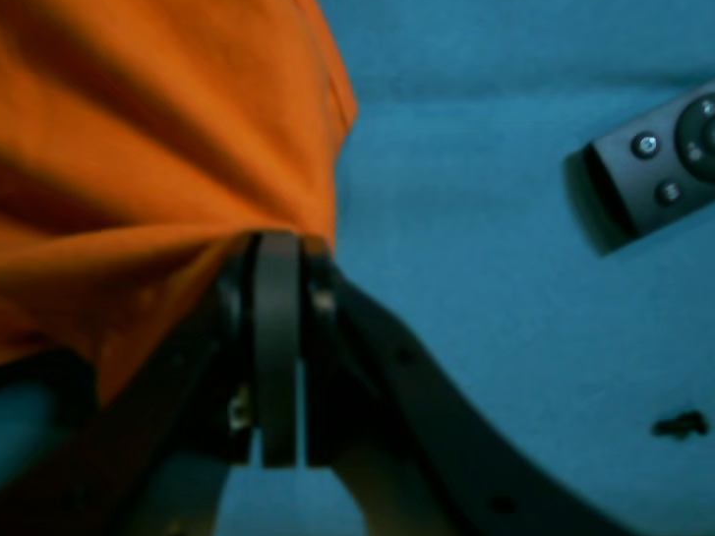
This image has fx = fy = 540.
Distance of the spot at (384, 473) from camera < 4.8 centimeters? no
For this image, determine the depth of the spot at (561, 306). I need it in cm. Approximately 21.2 centimeters.
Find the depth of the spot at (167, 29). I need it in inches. About 6.2 inches from the camera.
